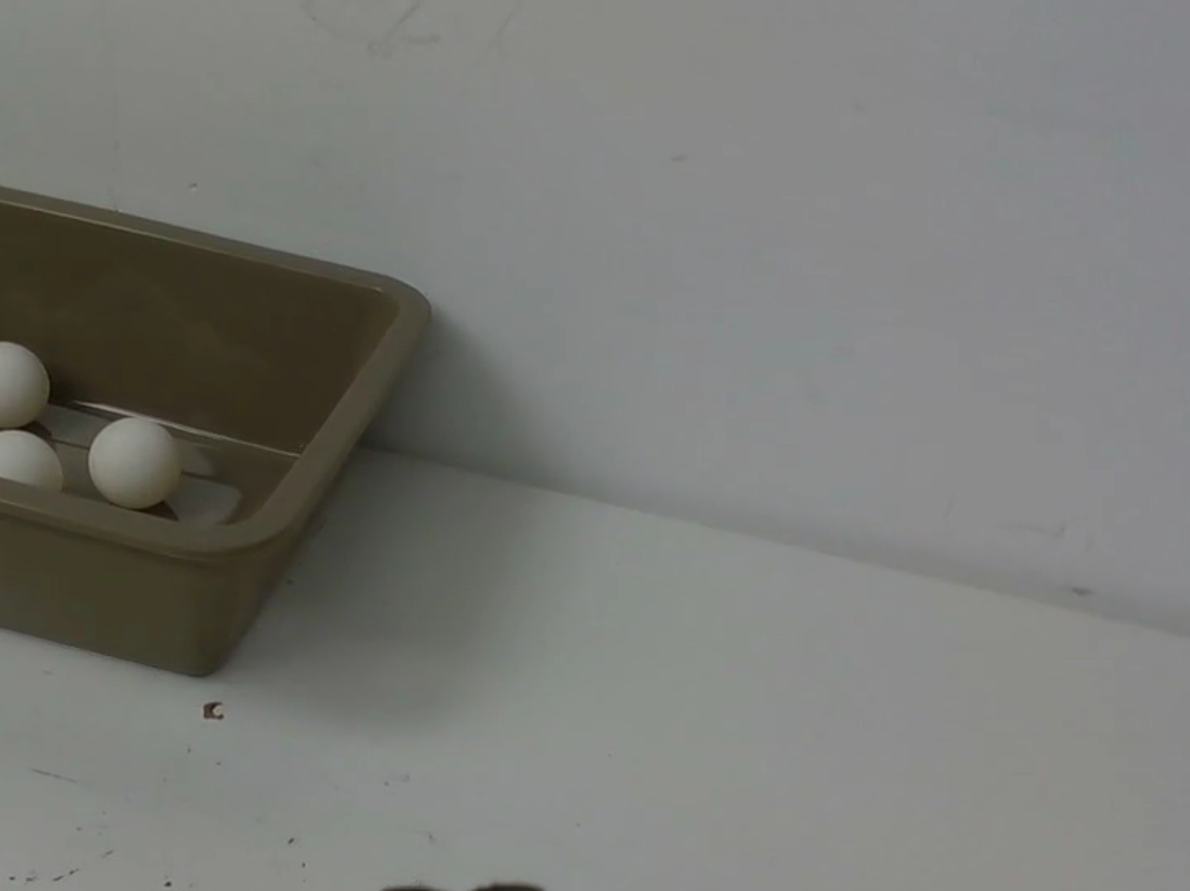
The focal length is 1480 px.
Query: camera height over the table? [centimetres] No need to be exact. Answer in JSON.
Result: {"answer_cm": 39}
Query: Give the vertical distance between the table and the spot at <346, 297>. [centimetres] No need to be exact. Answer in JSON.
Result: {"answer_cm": 9}
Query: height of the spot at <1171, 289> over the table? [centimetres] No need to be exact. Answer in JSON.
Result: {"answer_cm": 15}
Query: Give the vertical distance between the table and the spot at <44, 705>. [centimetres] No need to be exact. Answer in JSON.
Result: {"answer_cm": 0}
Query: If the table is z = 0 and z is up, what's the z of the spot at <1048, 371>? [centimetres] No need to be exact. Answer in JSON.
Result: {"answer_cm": 11}
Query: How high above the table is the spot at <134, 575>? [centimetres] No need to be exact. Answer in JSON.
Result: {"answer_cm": 6}
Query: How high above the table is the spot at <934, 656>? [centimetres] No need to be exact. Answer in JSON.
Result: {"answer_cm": 0}
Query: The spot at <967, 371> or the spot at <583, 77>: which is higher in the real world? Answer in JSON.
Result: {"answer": "spot at <583, 77>"}
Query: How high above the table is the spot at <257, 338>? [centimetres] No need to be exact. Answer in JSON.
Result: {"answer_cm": 6}
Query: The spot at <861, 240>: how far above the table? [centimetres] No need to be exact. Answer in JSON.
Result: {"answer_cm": 15}
